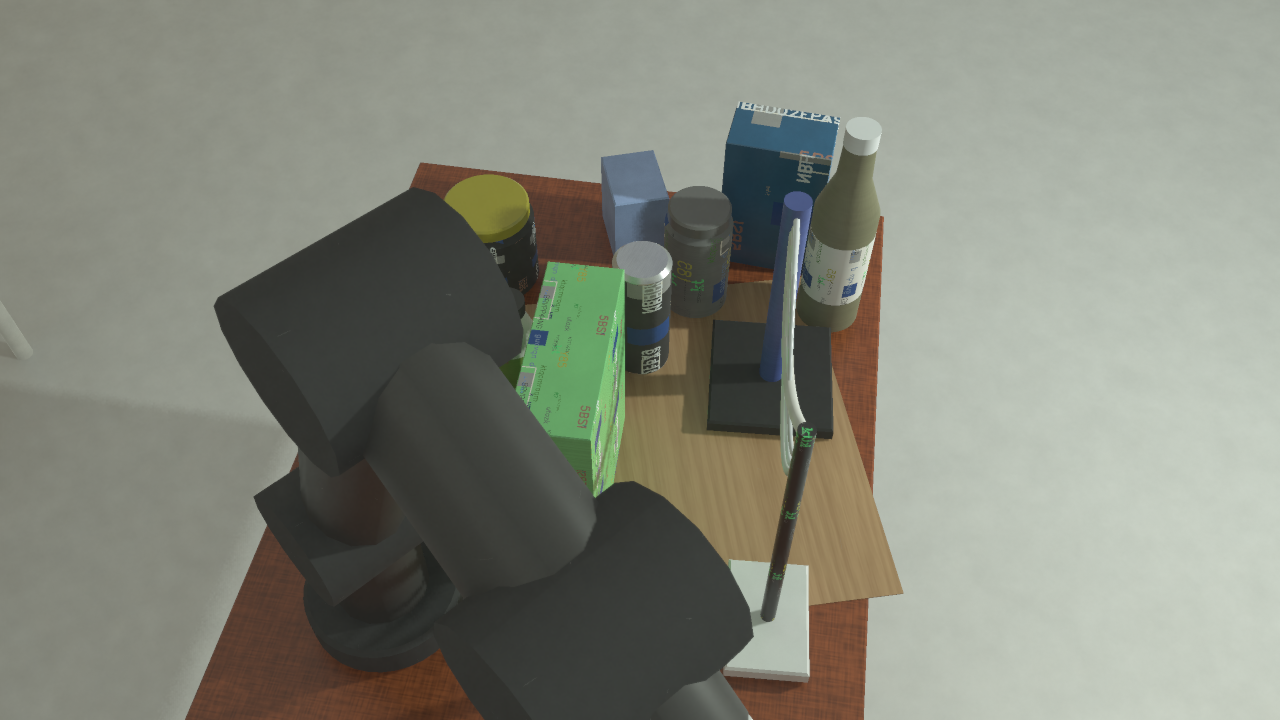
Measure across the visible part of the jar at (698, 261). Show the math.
Actual size: about 13.1 cm
Endpoints: (698, 186), (698, 317)
Size in pixels = 317 - 186 = 131 px
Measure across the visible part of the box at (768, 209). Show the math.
Actual size: about 16.6 cm
Endpoints: (759, 266), (786, 109)
Size in pixels = sqrt((786 - 759)^2 + (266 - 109)^2) = 159 px
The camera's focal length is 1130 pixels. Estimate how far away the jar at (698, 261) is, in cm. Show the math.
Distance = focal length * actual size / size in pixels = 1130 * 13.1 / 131 = 113.0 cm
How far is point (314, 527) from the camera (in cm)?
75.7
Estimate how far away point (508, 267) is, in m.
1.091
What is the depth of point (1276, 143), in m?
2.326
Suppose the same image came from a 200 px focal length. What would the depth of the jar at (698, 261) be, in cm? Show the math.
Distance = focal length * actual size / size in pixels = 200 * 13.1 / 131 = 20.0 cm
